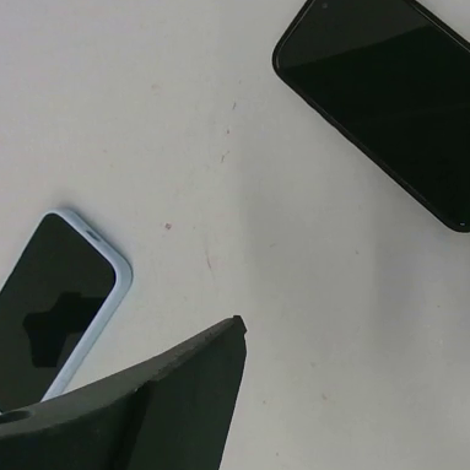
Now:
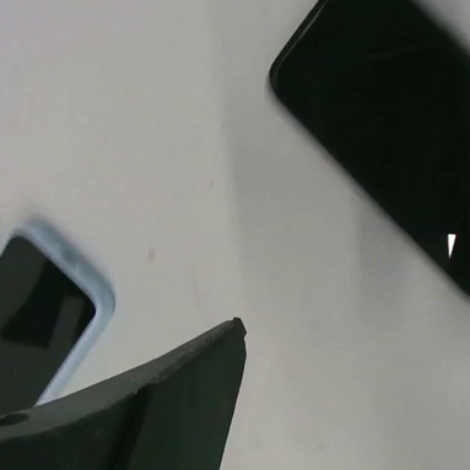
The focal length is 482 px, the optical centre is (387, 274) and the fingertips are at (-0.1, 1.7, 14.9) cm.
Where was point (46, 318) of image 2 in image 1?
[69, 292]
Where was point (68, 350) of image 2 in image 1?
[89, 321]
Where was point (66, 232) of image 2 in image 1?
[91, 212]
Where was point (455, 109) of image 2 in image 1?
[430, 66]
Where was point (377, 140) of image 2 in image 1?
[367, 100]
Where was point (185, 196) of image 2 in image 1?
[199, 172]
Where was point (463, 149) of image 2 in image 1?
[438, 97]
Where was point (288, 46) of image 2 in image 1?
[289, 30]
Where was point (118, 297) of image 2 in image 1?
[136, 269]
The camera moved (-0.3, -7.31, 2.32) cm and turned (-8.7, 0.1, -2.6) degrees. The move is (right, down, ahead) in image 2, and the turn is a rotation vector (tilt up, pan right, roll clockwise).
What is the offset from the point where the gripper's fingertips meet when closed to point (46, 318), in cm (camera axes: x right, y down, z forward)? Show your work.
Same point in image 1: (69, 292)
Lens distortion: small
With the camera's turn undone = (69, 292) rotated by (8.7, -0.1, 2.6) degrees = (66, 204)
Disparity in y = 204 − 318 = -114 px
Pixels from centre = 204 − 274 = -70 px
Depth = (focal length × move down − pixels from centre × move ahead) ÷ disparity = (482 × (-7.31) − (-70) × 2.32) ÷ (-114) = (-3523.42 − (-162.4)) ÷ (-114) = -3361.02 ÷ (-114) = 29.5 cm
Right of the camera ≈ -21.2 cm
Down from the camera ≈ 2.8 cm
Offset = (right, down, depth) − fingertips = (-21.2, 2.8, 29.5) − (-0.1, 1.7, 14.9) = (-21.1, 1.1, 14.6) cm
Would closing now pinch that exact spot? no
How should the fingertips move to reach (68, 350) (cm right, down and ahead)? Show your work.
Same point in image 1: (89, 321)
Lens distortion: small
With the camera's turn undone = (89, 321) rotated by (8.7, -0.1, 2.6) degrees = (88, 234)
Disparity in y = 234 − 350 = -116 px
Pixels from centre = 234 − 274 = -40 px
Depth = (focal length × move down − pixels from centre × move ahead) ÷ disparity = (482 × (-7.31) − (-40) × 2.32) ÷ (-116) = (-3523.42 − (-92.8)) ÷ (-116) = -3430.62 ÷ (-116) = 29.6 cm
Right of the camera ≈ -19.9 cm
Down from the camera ≈ 4.8 cm
Offset = (right, down, depth) − fingertips = (-19.9, 4.8, 29.6) − (-0.1, 1.7, 14.9) = (-19.8, 3.1, 14.7) cm
Would closing now pinch that exact spot? no
